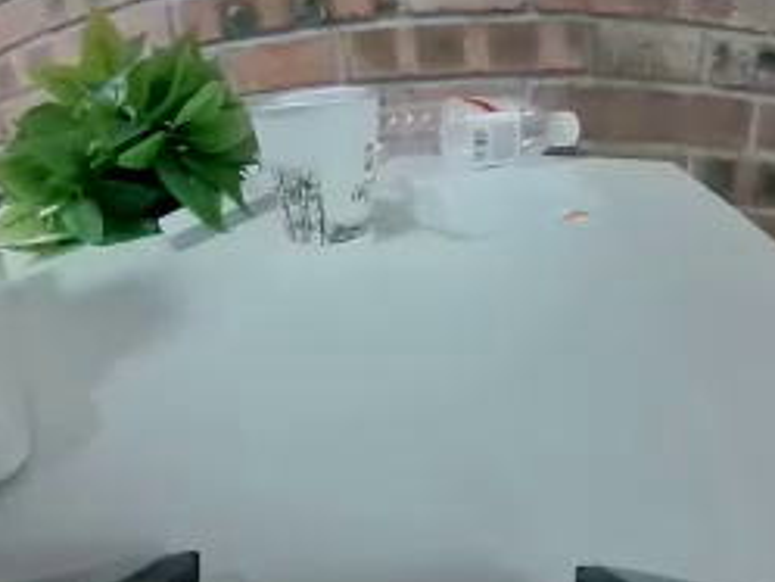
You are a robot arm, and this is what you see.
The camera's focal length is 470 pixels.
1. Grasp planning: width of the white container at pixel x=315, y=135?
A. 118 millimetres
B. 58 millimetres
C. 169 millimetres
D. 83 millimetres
B
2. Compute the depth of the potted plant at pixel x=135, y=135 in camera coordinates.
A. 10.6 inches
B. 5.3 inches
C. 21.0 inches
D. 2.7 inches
A
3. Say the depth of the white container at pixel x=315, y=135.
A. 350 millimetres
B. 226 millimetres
B
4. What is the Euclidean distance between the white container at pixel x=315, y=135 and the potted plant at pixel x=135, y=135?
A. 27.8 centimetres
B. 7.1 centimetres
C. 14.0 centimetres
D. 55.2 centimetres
C
